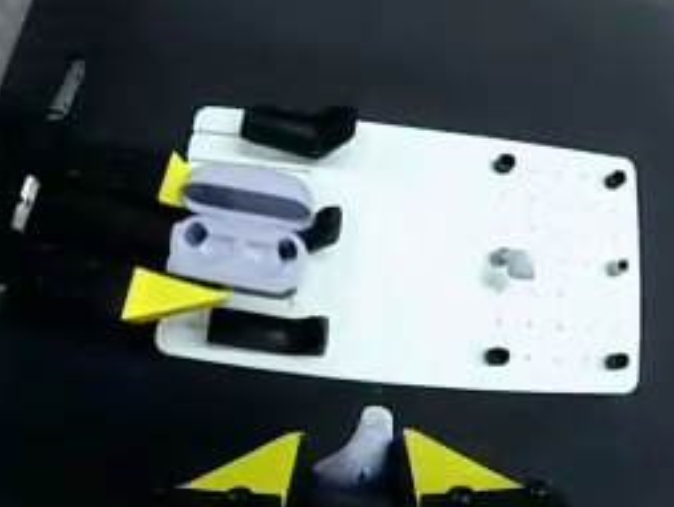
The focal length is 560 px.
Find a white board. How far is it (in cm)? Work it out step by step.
Pixel: (417, 306)
Opposite edges: (395, 382), (420, 131)
Size in pixels = sqrt((420 - 395)**2 + (382 - 131)**2) = 252 px
Real size ~ 15.5 cm
Depth = focal length * real size / size in pixels = 560 * 15.5 / 252 = 34.4 cm
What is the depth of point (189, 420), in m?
0.30
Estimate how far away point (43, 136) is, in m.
0.20
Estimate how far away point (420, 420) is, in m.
0.31
